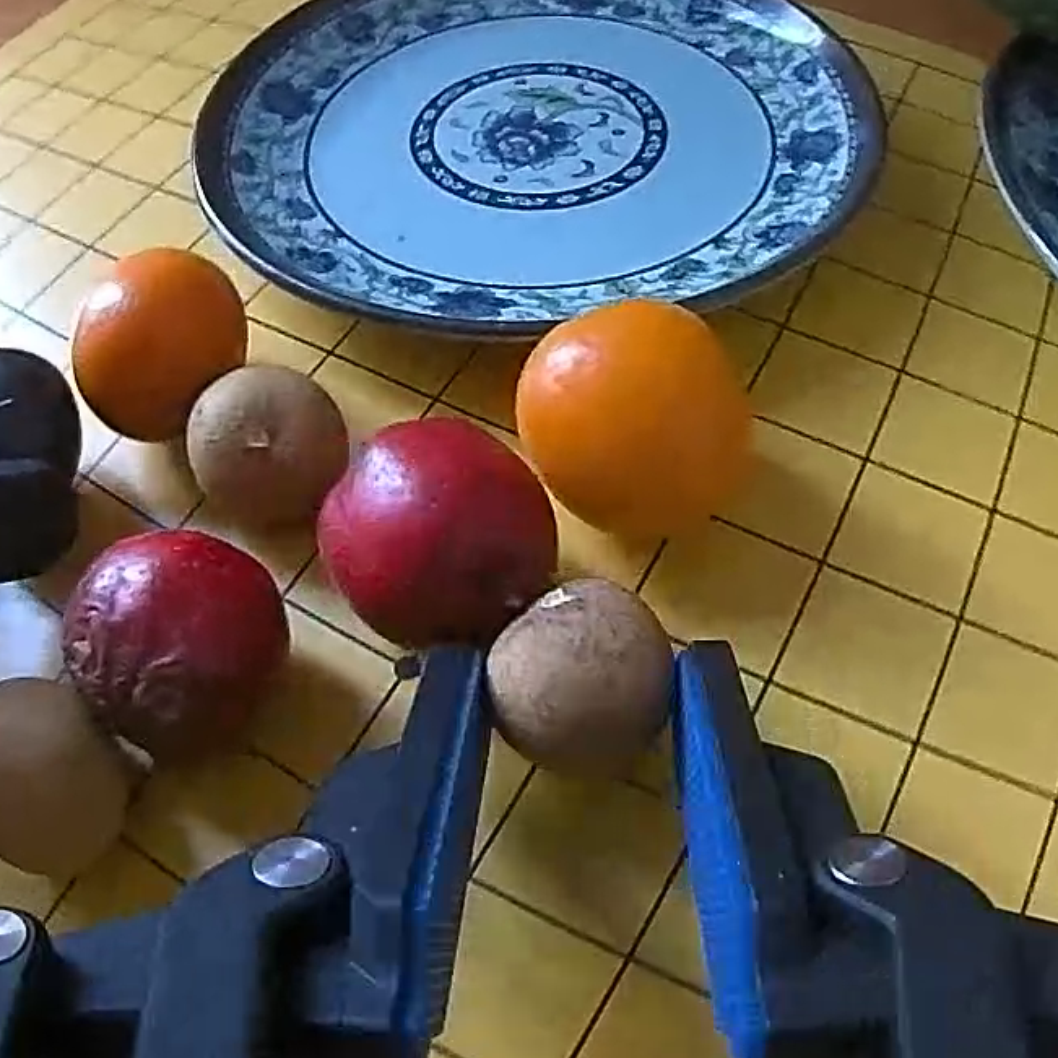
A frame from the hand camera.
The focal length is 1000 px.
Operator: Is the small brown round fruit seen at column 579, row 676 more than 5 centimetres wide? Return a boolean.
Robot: False
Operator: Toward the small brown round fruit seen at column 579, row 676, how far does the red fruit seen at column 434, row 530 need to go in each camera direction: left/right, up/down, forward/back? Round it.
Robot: Right 2 centimetres, down 1 centimetre and back 1 centimetre
